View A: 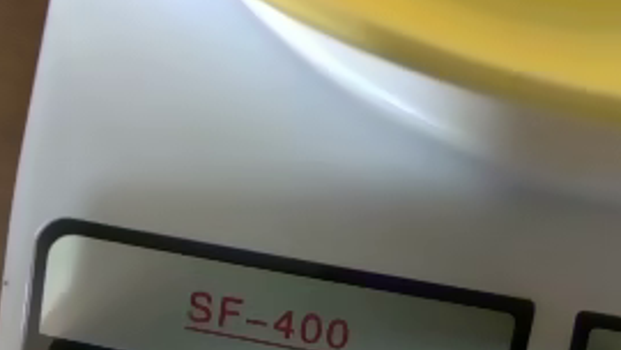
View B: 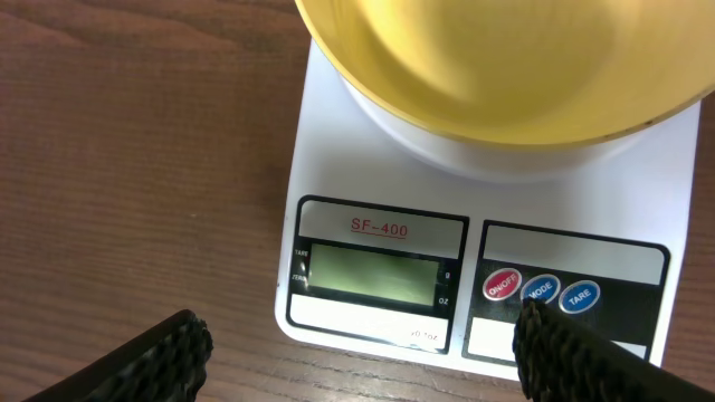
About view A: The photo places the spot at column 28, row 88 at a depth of 12.9cm.
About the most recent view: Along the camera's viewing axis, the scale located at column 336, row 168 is 14.7cm out.
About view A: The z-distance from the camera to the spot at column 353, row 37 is 4.1cm.
